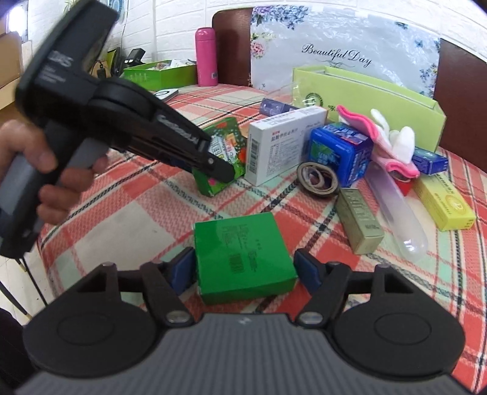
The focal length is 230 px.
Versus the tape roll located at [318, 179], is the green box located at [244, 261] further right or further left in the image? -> left
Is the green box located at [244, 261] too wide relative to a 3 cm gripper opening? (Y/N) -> Y
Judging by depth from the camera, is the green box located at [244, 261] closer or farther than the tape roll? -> closer
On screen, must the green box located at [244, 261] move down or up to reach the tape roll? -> up
